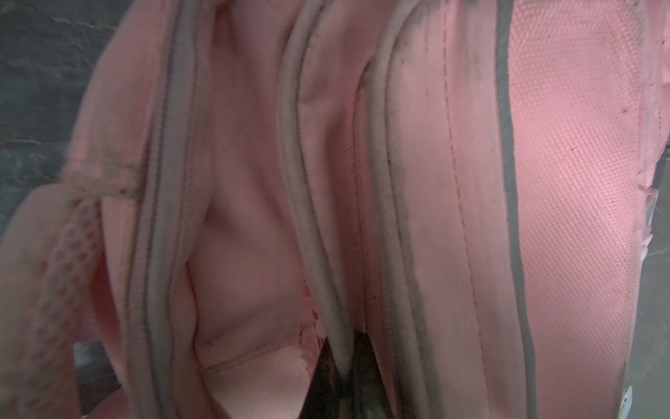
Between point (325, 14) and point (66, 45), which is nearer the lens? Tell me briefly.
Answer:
Of point (66, 45) and point (325, 14), the camera is closer to point (325, 14).
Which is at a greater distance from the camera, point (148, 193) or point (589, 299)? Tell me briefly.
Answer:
Of the pair point (148, 193) and point (589, 299), the one farther out is point (589, 299).
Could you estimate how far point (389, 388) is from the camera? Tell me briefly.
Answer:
From where the picture was taken, point (389, 388) is about 8.7 cm away.
